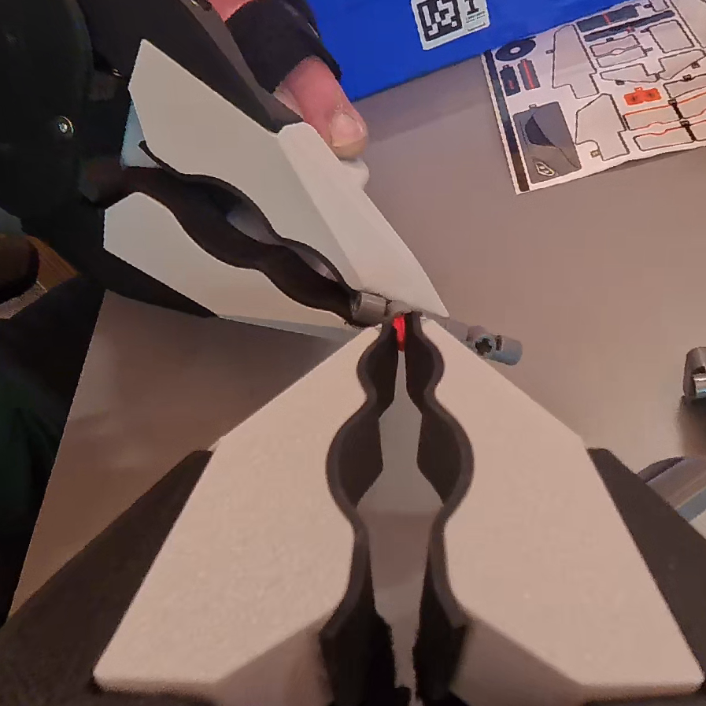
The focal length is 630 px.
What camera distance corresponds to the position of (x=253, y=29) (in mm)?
184

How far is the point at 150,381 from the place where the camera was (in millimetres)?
300

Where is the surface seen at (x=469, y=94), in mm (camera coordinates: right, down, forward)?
(68, -145, 366)

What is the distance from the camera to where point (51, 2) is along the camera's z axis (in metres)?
0.168

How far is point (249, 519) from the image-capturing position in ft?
0.270

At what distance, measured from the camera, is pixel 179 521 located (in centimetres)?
8.3

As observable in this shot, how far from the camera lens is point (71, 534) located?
25.5cm

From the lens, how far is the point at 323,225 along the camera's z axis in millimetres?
166

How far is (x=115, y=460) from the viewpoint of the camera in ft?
0.902

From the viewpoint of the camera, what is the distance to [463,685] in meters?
0.071
